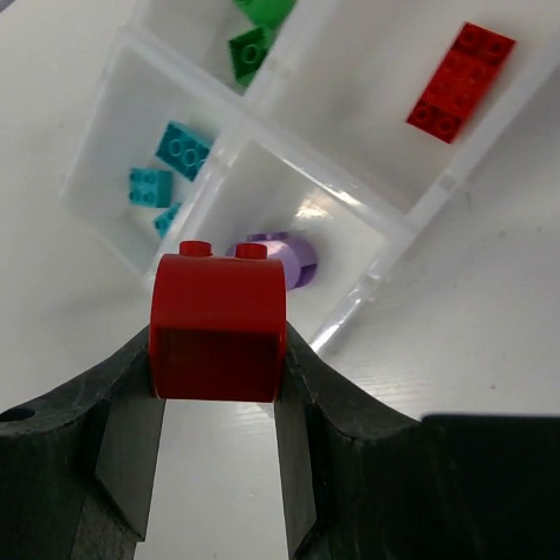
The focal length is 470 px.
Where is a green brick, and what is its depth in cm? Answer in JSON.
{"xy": [249, 46], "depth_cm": 33.4}
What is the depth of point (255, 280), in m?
0.114
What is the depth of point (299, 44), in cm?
26.0
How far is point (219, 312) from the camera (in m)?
0.107
